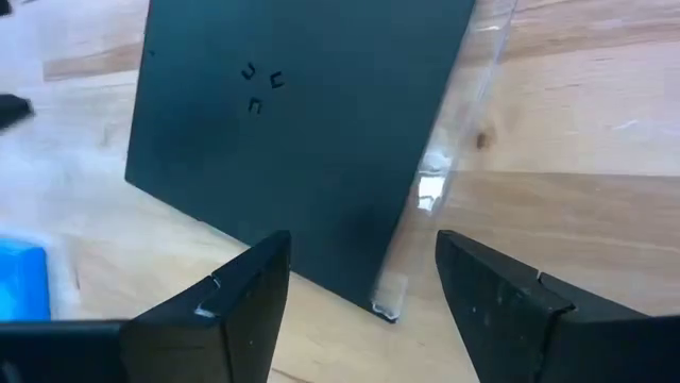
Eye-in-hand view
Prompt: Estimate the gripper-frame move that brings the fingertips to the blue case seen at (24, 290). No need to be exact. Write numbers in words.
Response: left by twenty-one centimetres, then down by eight centimetres, then forward by nine centimetres

